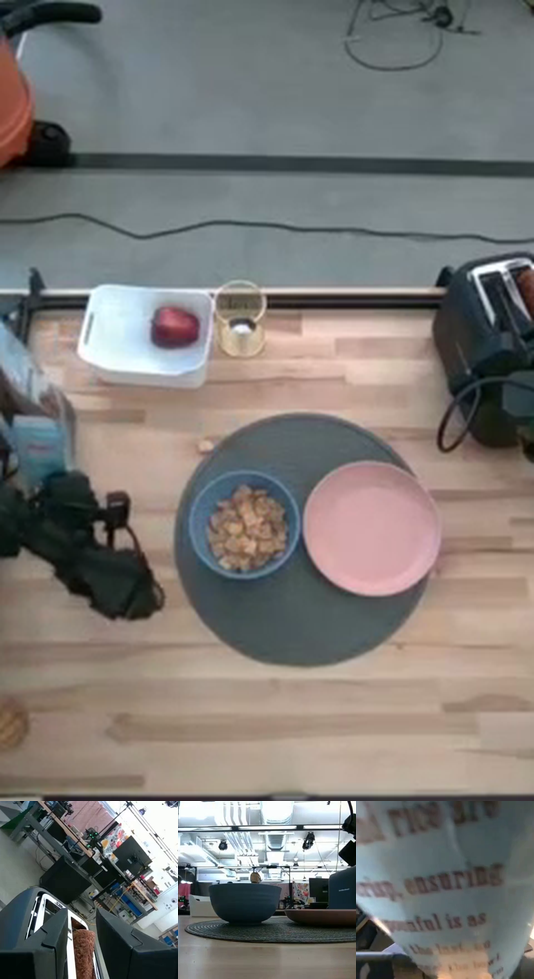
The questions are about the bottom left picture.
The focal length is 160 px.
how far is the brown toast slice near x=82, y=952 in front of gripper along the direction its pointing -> 0.059m
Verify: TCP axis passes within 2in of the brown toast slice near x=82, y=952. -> nope
